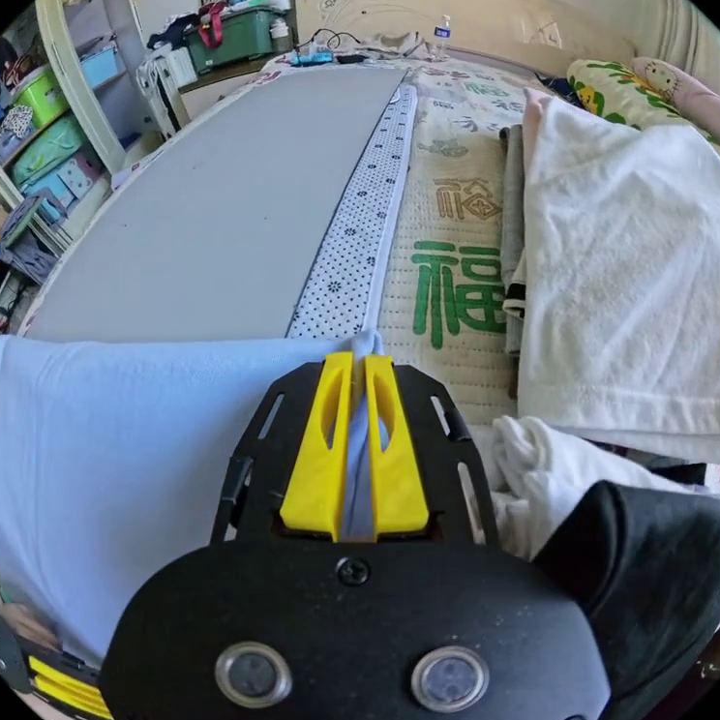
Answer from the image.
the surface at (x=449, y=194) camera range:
31.6 centimeters.
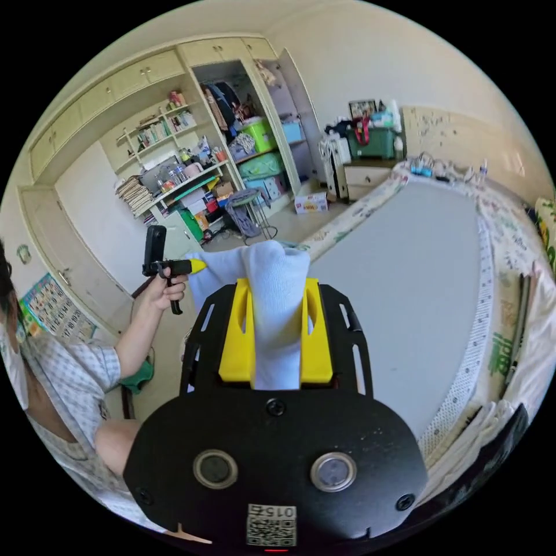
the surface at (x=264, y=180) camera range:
232.8 centimeters.
